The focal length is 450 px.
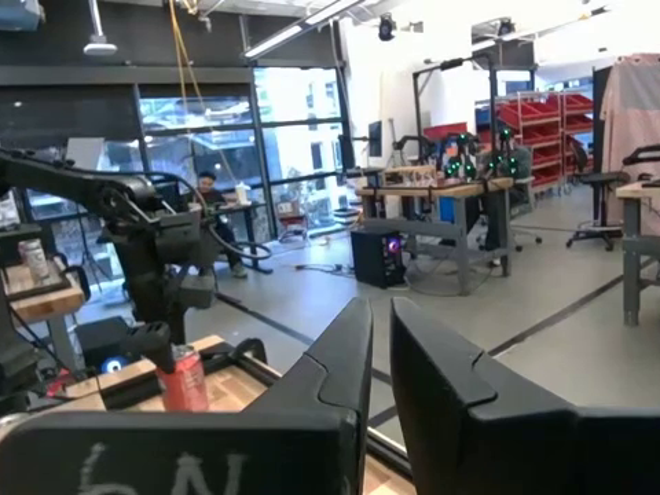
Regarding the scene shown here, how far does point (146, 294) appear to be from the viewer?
0.562m

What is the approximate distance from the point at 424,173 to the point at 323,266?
4.787 feet

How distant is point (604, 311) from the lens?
106.23 inches

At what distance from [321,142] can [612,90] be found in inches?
112.75

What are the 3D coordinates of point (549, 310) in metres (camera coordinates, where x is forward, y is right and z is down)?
(2.807, 1.405, 0.400)

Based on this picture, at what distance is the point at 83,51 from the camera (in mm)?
4001

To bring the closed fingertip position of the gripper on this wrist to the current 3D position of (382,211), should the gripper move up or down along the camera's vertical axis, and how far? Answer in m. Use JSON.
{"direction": "up", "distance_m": 0.321}

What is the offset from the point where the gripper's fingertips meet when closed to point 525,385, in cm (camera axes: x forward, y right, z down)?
(-4.5, 1.4, 0.2)

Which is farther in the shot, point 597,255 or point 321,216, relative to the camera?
point 321,216

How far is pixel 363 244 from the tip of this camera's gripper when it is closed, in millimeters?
3570

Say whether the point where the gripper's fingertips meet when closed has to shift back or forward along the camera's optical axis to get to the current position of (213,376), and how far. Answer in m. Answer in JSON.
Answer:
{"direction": "forward", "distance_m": 0.689}

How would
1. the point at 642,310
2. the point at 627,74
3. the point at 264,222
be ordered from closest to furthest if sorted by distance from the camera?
the point at 642,310
the point at 627,74
the point at 264,222

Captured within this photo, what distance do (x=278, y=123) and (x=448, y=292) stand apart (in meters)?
2.689

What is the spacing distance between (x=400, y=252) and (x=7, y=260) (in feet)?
8.644

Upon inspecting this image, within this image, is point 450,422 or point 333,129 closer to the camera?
point 450,422

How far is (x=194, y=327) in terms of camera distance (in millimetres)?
3214

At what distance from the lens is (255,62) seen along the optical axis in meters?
4.655

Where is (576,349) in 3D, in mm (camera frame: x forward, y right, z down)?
(2326, 1315, 545)

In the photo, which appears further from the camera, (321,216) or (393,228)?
(321,216)

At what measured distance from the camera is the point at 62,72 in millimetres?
3938

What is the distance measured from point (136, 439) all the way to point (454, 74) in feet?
15.325

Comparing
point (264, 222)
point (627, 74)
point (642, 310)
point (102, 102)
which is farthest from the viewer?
point (264, 222)

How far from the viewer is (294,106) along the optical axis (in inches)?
193.19

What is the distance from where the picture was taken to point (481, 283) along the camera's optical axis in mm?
3381

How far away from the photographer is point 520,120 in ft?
14.232

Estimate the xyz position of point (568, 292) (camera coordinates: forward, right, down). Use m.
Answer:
(3.049, 1.664, 0.311)

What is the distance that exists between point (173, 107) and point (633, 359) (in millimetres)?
4212
